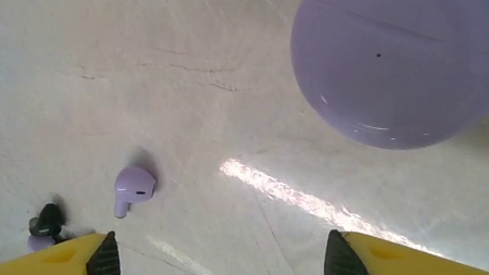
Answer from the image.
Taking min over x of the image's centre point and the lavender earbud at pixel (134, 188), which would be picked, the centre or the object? The object
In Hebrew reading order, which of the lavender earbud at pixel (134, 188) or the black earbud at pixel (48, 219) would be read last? The black earbud
